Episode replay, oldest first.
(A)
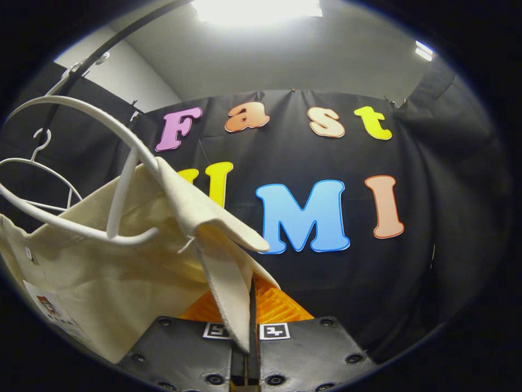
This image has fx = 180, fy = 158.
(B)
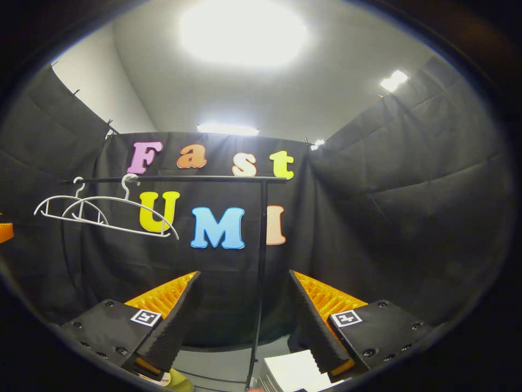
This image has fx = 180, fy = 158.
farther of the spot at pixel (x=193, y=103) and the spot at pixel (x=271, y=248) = The spot at pixel (x=193, y=103)
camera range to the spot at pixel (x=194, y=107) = 231.8 cm
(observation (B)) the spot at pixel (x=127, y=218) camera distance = 90.8 cm
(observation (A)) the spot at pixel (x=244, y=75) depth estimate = 179.4 cm
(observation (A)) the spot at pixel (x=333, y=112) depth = 76.2 cm
